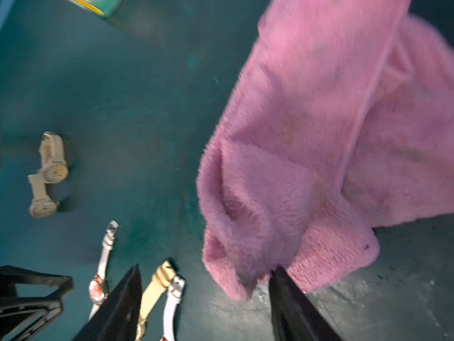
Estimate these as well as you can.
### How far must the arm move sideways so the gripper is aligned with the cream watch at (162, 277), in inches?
left 1.5

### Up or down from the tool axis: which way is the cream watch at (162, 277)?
down

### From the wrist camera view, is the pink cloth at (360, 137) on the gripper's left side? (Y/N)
N

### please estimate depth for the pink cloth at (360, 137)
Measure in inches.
4.8

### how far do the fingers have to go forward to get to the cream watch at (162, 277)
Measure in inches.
3.0

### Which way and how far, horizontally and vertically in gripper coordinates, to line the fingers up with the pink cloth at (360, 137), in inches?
right 3.5 / up 1.7

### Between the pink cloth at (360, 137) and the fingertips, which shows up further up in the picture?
the pink cloth at (360, 137)

